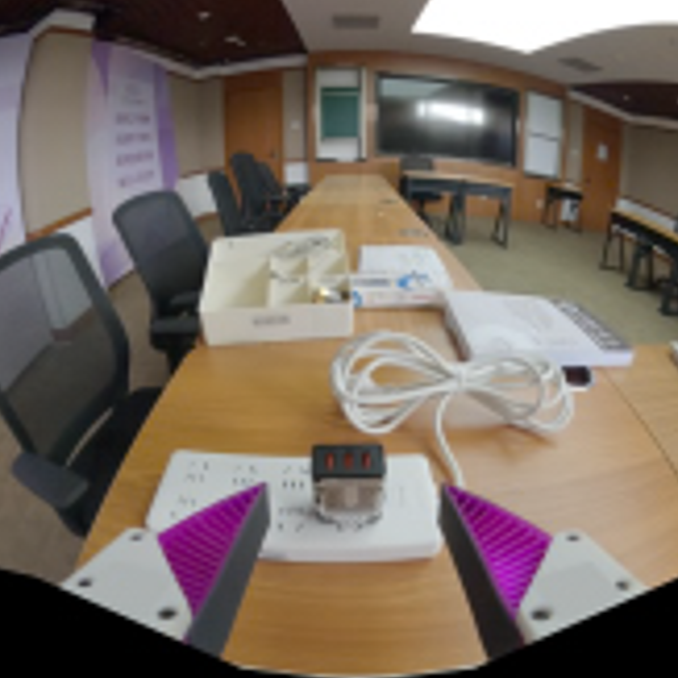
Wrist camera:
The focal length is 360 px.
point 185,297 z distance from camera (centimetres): 102.3
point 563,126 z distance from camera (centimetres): 434.4
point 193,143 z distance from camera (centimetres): 440.9
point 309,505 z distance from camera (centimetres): 24.4
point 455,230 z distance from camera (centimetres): 369.0
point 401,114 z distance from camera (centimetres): 452.8
